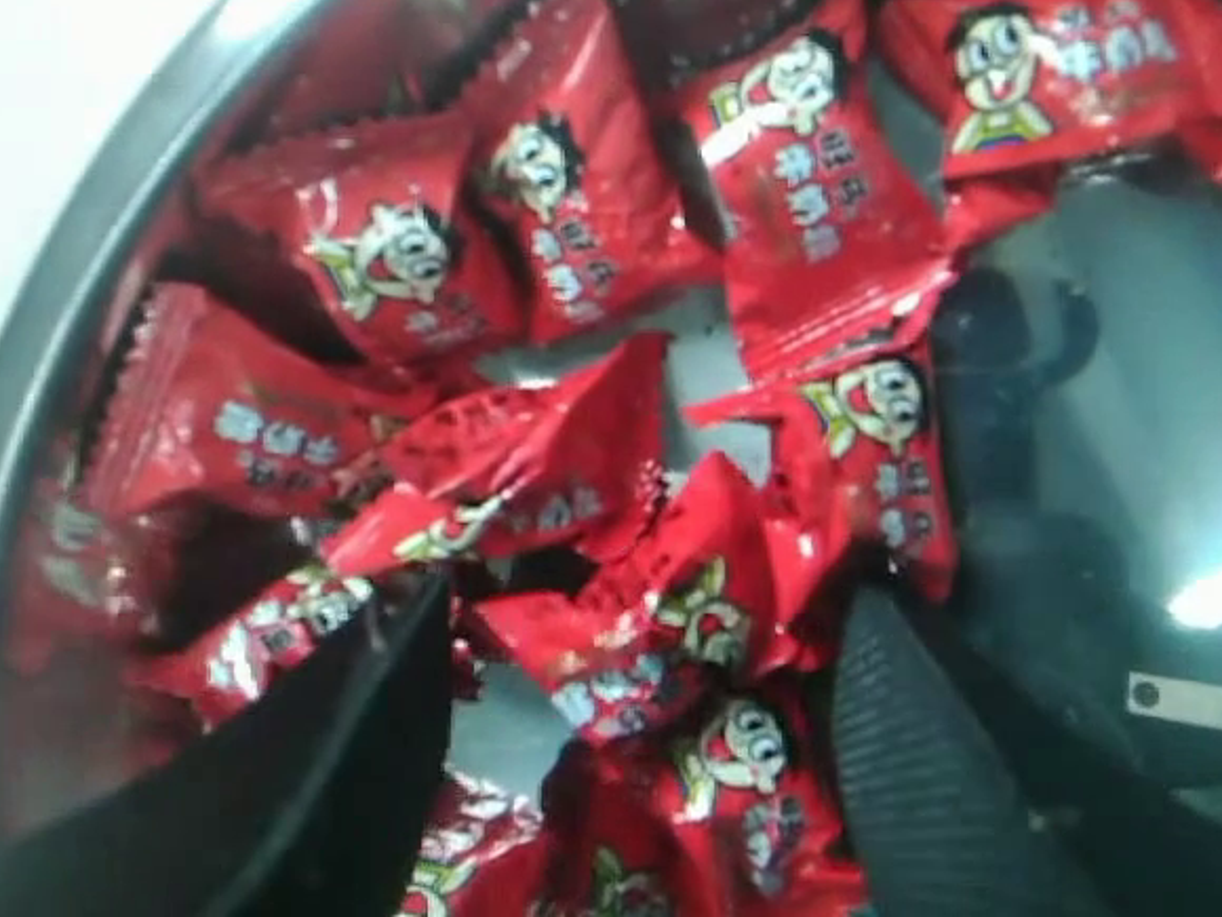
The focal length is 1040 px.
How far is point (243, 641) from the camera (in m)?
0.126
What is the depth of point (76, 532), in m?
0.122
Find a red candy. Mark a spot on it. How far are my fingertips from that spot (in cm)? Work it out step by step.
Where the fingertips would meet: pixel (650, 642), depth ≈ 12.0 cm
Red candy: pixel (833, 232), depth ≈ 11.7 cm
Forward = object depth - fingertip depth = 11.7 - 12.0 = -0.3 cm
Right of the fingertips ≈ 2.1 cm
Down from the fingertips ≈ -4.7 cm
Straight-line distance = sqrt(forward^2 + right^2 + down^2) = sqrt((-0.3)^2 + 2.1^2 + (-4.7)^2) = 5.2 cm
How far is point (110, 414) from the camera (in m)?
0.118
